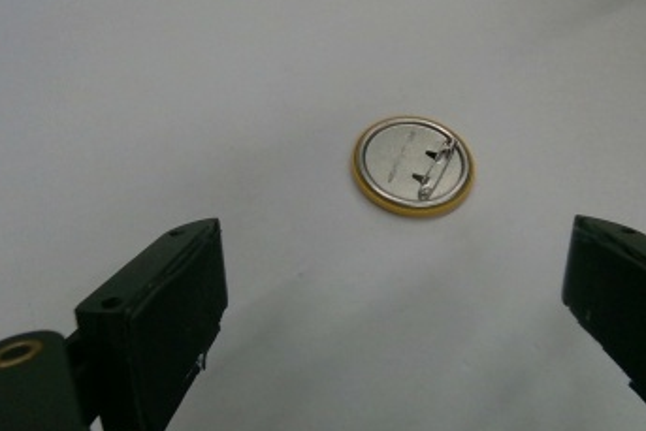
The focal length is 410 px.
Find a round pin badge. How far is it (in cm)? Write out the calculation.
Pixel: (411, 157)
Edges: (353, 166), (473, 166)
Span in the image = 473 - 353 = 120 px
Physical span ≈ 4.4 cm
Distance = focal length · physical span / span in the image = 410 · 4.4 / 120 = 15.0 cm
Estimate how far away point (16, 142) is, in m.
0.153
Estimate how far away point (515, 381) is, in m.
0.113
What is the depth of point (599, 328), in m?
0.076
